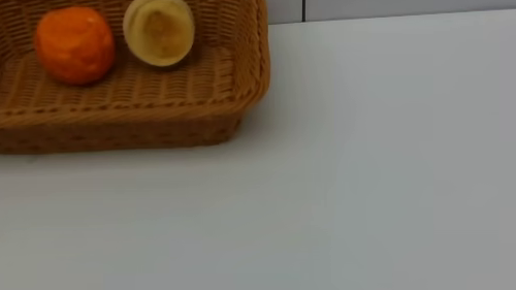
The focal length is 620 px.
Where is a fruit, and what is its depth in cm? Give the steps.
Position in the image: (75, 49)
Endpoints: (35, 45), (114, 45)
Size in pixels = 114 - 35 = 79 px
Real size ≈ 6.8 cm
Depth = focal length * real size / size in pixels = 620 * 6.8 / 79 = 53.4 cm
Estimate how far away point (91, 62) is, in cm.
55.9
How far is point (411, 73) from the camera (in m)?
0.59
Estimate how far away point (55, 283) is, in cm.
44.6
